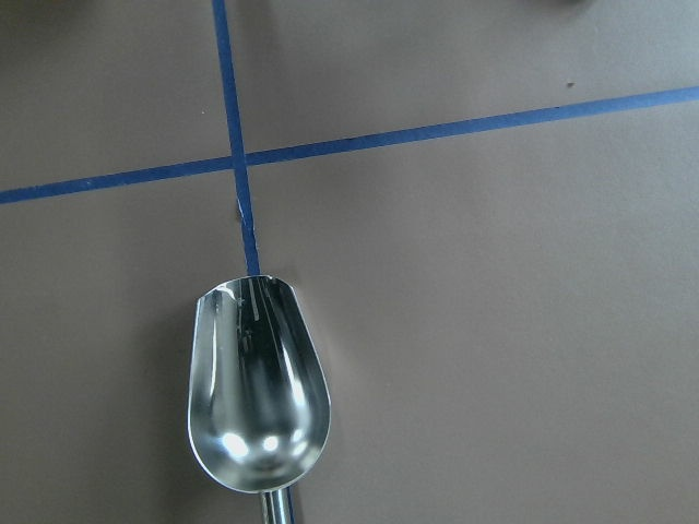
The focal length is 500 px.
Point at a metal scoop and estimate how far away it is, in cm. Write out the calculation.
Position in the image: (258, 409)
Opposite edges: (258, 276), (258, 492)
Apparent size = 492 - 276 = 216 px
Real size ≈ 14.7 cm
Distance from the camera = focal length × real size / apparent size = 500 × 14.7 / 216 = 34.0 cm
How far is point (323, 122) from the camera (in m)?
0.387
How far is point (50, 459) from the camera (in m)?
0.385
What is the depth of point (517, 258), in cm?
38.0
